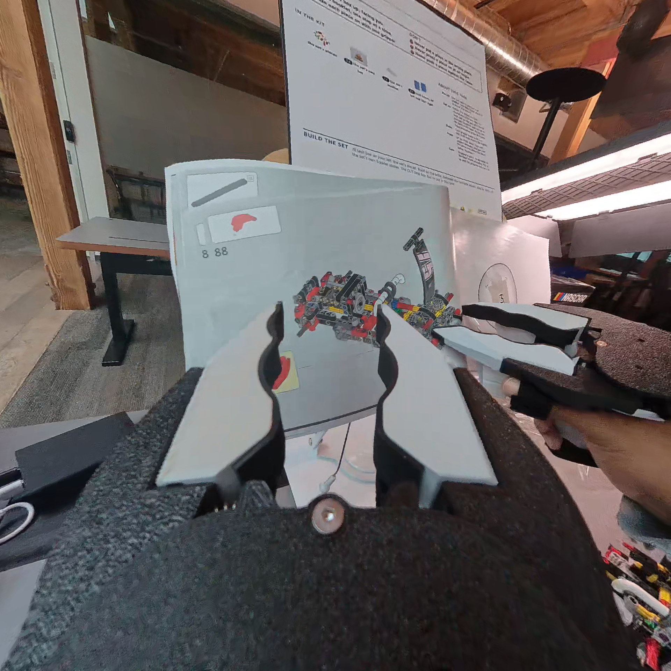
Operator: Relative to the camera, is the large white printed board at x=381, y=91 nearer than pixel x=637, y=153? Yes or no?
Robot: Yes.
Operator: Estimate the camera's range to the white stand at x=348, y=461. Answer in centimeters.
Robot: I'd say 38 cm.
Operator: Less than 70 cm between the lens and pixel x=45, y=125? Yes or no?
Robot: No.
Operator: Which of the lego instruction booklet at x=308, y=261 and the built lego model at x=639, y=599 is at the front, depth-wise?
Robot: the lego instruction booklet
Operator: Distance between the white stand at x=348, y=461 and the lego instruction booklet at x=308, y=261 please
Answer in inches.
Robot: 11 in or so.
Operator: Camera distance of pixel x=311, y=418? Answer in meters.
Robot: Pixel x=311, y=418 sits about 0.23 m away.
